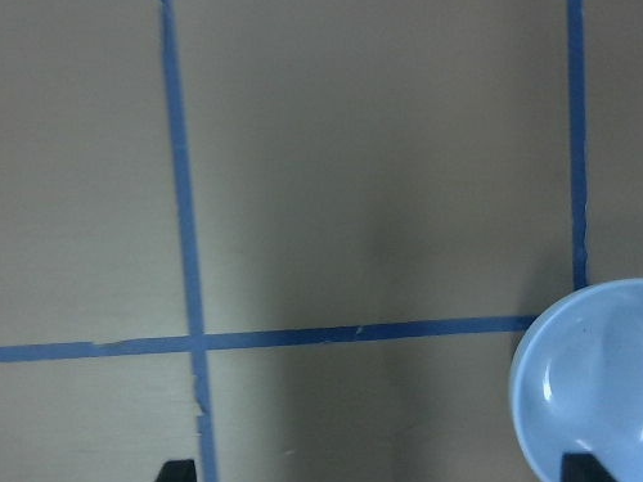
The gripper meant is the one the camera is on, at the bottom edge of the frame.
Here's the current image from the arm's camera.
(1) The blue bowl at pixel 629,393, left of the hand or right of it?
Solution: right
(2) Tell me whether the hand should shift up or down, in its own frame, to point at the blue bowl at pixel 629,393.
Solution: down
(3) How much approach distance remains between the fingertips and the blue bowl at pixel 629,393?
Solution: 21.1 cm
